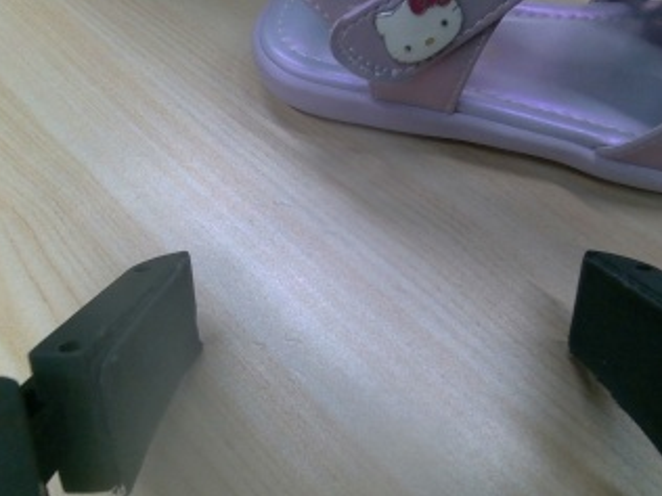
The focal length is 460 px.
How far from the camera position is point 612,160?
0.361 feet

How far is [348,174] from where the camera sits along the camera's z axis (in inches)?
4.82

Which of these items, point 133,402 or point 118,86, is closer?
point 133,402

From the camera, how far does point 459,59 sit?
0.329 feet

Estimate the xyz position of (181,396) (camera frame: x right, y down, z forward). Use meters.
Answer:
(-0.032, 0.032, 0.097)

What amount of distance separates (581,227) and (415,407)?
0.062 m

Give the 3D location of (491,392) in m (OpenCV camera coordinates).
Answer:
(0.034, 0.030, 0.095)

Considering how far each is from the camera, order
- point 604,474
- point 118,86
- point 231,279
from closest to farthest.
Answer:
point 604,474
point 231,279
point 118,86

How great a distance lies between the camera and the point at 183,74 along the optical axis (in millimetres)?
144

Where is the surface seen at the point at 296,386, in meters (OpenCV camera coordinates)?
(-0.007, 0.029, 0.097)

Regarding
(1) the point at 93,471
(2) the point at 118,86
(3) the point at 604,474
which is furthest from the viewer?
(2) the point at 118,86

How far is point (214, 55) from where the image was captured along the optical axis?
147 mm

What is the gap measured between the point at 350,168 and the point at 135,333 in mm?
74

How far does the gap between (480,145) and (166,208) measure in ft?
0.284

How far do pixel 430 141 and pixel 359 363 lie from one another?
0.215ft

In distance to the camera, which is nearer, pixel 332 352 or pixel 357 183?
pixel 332 352

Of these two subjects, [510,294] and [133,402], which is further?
[510,294]

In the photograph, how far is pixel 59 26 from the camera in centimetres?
15.7

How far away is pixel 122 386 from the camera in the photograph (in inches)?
2.50

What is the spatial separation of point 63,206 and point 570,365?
0.427ft

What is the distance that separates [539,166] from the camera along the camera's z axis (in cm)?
12.1

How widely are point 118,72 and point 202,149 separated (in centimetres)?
4.5

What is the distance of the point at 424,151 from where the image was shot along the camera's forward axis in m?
0.125
